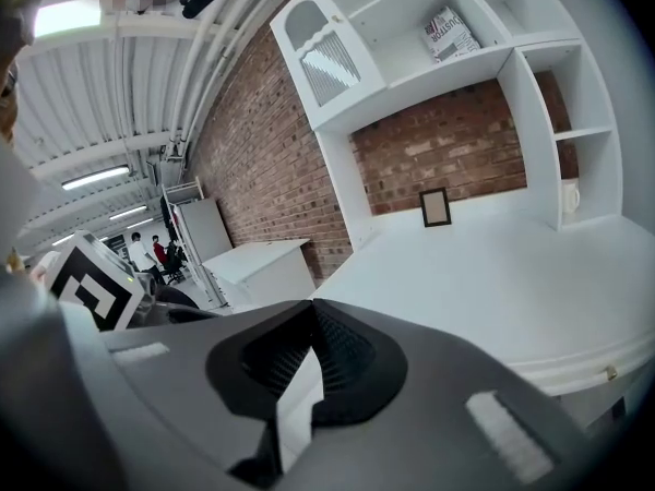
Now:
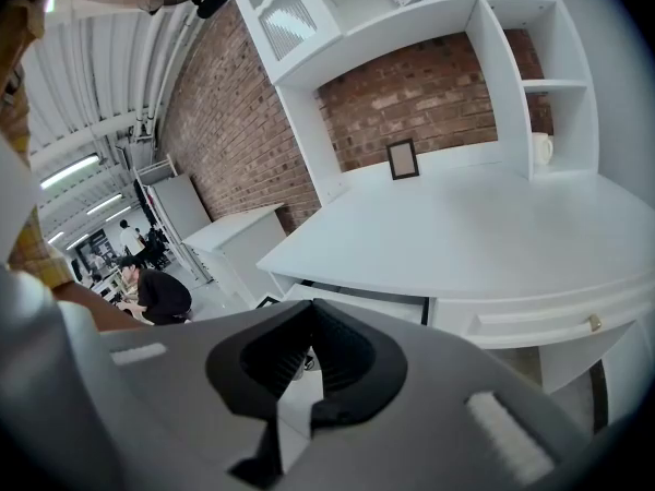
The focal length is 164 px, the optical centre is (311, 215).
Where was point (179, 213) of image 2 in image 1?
[201, 235]
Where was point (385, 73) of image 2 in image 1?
[419, 120]
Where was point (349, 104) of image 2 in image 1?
[383, 149]
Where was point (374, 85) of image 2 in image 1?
[408, 132]
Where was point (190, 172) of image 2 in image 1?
[217, 197]
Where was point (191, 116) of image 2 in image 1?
[223, 144]
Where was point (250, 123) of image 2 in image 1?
[282, 159]
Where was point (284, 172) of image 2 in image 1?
[312, 209]
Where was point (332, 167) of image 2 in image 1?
[364, 210]
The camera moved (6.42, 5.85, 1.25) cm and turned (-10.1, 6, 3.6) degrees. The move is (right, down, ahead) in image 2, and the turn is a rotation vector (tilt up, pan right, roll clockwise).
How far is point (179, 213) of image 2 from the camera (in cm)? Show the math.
Same point in image 1: (201, 235)
Lens distortion: too large to triangulate
Estimated depth: about 176.8 cm
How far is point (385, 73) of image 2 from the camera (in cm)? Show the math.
Same point in image 1: (419, 120)
Lens distortion: too large to triangulate
Estimated depth: about 51.5 cm
